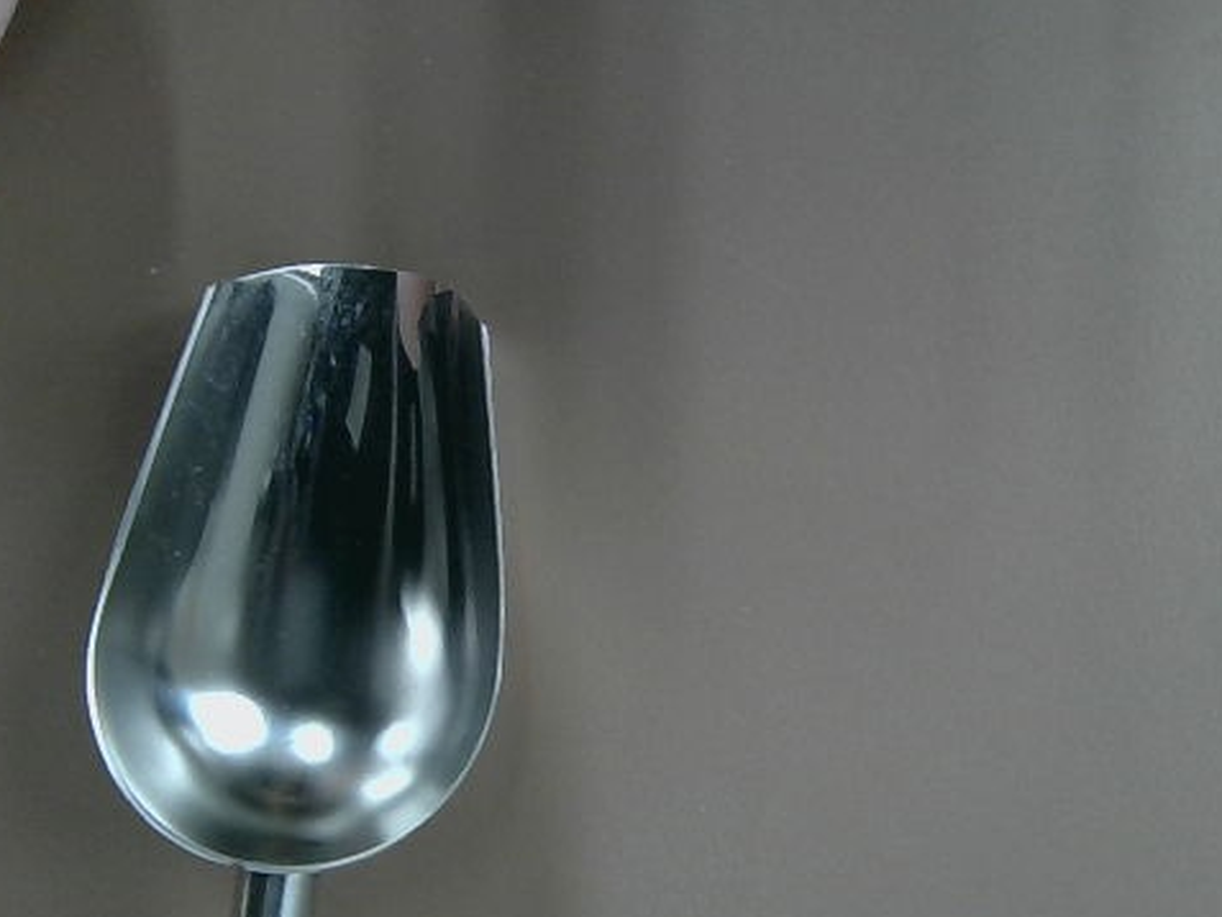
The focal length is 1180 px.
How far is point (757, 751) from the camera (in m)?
0.33
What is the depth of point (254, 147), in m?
0.31
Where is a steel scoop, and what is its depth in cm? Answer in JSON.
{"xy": [295, 644], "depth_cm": 28.6}
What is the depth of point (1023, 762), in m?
0.32
